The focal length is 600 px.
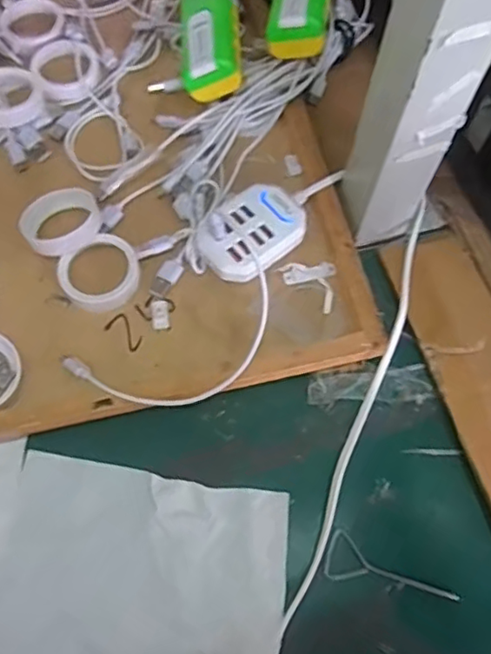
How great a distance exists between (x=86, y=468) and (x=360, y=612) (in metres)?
0.181

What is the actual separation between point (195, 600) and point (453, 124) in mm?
303

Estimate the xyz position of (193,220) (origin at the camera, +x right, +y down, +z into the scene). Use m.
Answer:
(-0.037, -0.075, 0.420)

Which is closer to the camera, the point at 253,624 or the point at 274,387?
the point at 253,624

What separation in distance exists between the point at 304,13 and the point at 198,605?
0.395 meters

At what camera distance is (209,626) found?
0.338m

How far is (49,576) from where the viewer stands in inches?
13.52

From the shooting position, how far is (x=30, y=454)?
371mm

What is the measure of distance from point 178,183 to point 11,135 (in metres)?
0.137

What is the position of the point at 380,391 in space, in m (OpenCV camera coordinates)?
(0.088, 0.042, 0.393)

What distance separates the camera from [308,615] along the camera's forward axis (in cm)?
34.5

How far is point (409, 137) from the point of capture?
0.333 m

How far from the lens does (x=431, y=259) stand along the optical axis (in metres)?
0.422

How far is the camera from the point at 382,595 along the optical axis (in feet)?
1.161

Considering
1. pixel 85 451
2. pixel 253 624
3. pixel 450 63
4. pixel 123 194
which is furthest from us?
pixel 123 194

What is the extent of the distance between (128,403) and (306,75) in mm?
278

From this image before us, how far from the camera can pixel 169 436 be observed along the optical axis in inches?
14.90

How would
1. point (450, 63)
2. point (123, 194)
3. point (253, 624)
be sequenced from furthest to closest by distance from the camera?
point (123, 194), point (253, 624), point (450, 63)

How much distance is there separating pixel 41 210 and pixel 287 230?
174 millimetres

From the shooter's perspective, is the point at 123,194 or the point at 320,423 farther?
the point at 123,194

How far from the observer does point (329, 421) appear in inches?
15.34

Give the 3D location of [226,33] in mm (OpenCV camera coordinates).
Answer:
(-14, -220, 442)

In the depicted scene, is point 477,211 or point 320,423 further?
point 477,211
